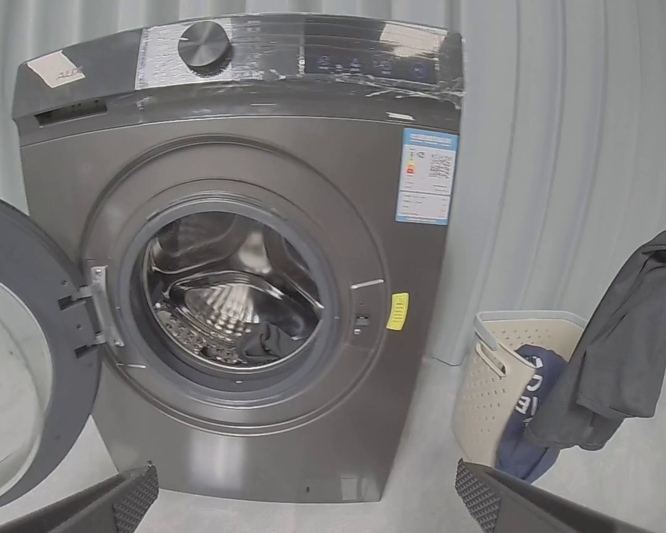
**Question:** Can you tell me which is farther away, the spot at (339, 264) or the steel drum near (226, 300)?
**Answer:** steel drum near (226, 300)

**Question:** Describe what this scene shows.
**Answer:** A dark grey front-loading washing machine stands with its round door open to the left and a dark piece of fabric inside its metal drum. To its right is a cream-coloured laundry basket with a navy garment hanging over its edge, and a dark grey garment is beside it. Pale curtain-like folds fill the background, and two dark gripper fingers show at the bottom corners.

**Question:** the depth at the spot at (348, 295) in centimeters? Just the number.
**Answer:** 43

**Question:** Relative to the camera, is the spot at (437, 389) nearer than the spot at (498, 365)? Answer yes or no.
**Answer:** no

**Question:** Tell me the distance from the viewpoint to the spot at (457, 216). In centimeters, please. Just the number.
**Answer:** 100

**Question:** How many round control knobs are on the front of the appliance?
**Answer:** One

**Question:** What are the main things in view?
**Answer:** Washing machine, laundry basket, dark clothes, pale pleated backdrop, gripper fingers

